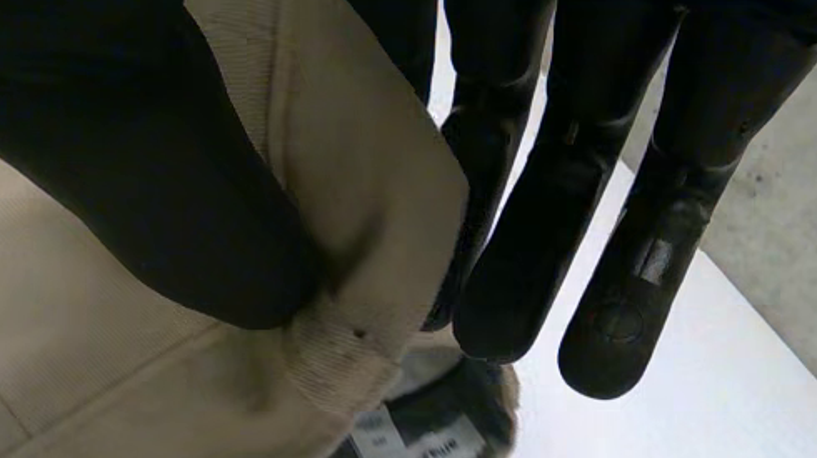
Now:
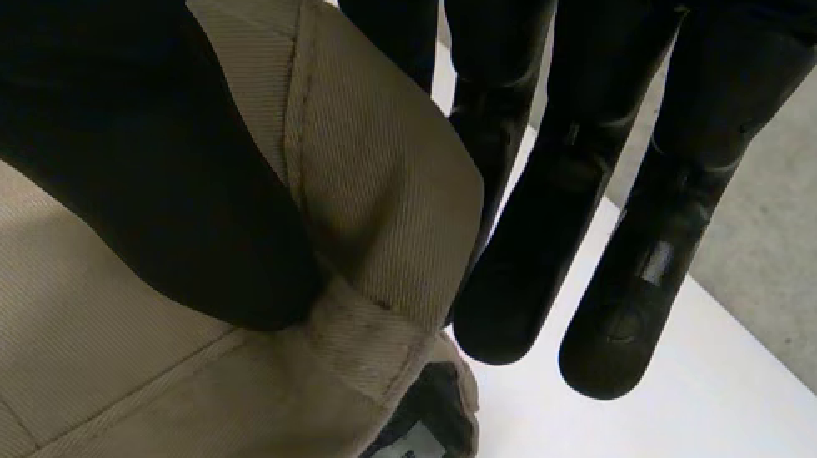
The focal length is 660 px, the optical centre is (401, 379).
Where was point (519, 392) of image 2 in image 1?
[558, 397]
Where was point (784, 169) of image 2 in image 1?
out of view
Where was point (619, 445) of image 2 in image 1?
out of view
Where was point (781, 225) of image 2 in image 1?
out of view
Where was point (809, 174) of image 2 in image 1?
out of view
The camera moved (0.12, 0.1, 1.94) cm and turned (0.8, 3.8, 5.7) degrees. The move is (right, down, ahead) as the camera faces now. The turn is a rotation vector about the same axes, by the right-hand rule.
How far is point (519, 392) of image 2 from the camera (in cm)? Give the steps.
Match in image 1: (558, 397)
Lens distortion: small
Corrected for the turn = (558, 397) rotated by (-0.8, -3.8, -5.7) degrees = (514, 393)
Disparity in x = 514 − 519 = -5 px, too small to triangulate
Depth ≈ 31.6 cm
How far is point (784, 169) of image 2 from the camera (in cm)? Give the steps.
Match in image 1: out of view, so can't triangulate
Depth ≈ 56.9 cm
